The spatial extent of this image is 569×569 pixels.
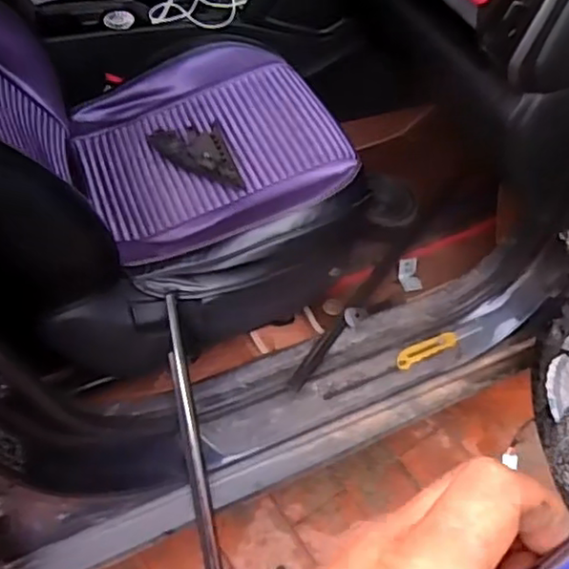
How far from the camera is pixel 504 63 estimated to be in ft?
2.73

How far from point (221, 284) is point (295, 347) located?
0.24 meters

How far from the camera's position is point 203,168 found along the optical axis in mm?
1093

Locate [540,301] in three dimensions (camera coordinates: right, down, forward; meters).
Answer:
(0.477, 0.031, 1.199)

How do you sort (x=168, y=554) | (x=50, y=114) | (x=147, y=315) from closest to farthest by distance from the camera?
(x=147, y=315)
(x=50, y=114)
(x=168, y=554)

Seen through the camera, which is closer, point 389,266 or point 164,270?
point 164,270

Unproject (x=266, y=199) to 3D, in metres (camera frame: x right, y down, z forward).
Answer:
(-0.030, -0.142, 1.058)

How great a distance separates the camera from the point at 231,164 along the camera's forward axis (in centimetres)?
109.2

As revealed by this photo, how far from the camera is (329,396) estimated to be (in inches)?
45.86

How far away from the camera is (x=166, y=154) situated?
3.714ft

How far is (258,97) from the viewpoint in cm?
117.3

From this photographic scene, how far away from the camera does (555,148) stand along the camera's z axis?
37.69 inches

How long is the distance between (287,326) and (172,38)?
0.62m

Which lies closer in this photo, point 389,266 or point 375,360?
point 375,360

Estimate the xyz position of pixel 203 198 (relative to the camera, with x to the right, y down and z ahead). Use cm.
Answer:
(-13.6, -14.5, 107.1)

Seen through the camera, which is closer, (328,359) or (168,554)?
(328,359)

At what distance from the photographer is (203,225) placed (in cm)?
104.6

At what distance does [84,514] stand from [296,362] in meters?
0.42

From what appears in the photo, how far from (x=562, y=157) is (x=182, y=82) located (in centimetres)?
71.0

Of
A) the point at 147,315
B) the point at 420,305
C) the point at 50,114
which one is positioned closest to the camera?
the point at 147,315

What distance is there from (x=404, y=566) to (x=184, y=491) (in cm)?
91.8

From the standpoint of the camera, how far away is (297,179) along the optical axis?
1.07 metres

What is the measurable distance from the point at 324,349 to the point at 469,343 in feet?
0.93
